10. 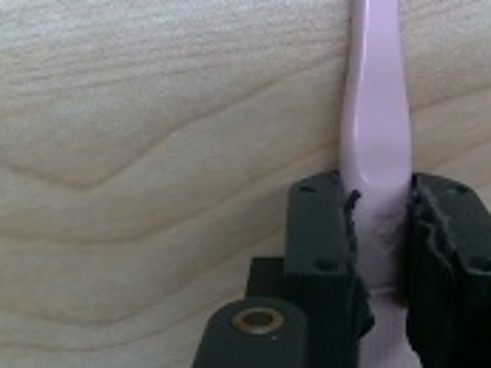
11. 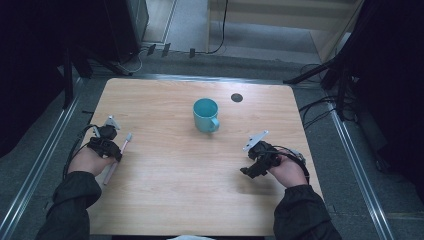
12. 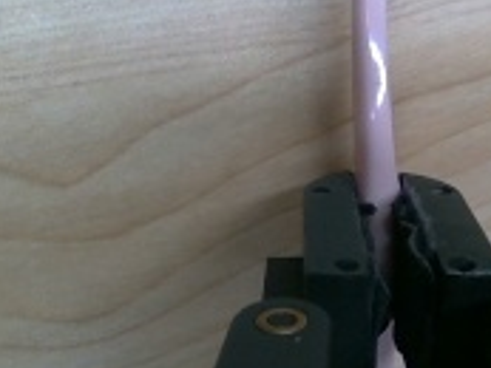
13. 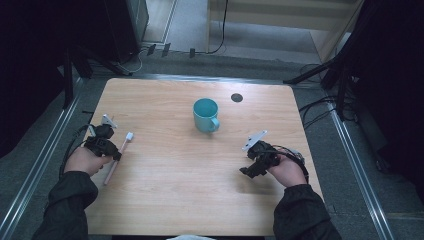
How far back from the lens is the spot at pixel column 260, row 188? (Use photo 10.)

4.1 inches

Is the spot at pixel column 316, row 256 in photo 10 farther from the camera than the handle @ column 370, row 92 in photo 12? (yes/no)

No

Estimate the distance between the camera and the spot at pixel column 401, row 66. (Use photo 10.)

3.9 inches

